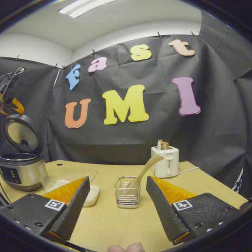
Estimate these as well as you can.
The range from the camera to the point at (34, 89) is 98.2 centimeters.
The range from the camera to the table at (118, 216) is 23.6 centimeters.
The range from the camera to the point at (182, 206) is 5.8 centimeters.
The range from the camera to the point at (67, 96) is 114.7 centimeters.
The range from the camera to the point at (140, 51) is 86.3 centimeters.
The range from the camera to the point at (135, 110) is 82.3 centimeters.
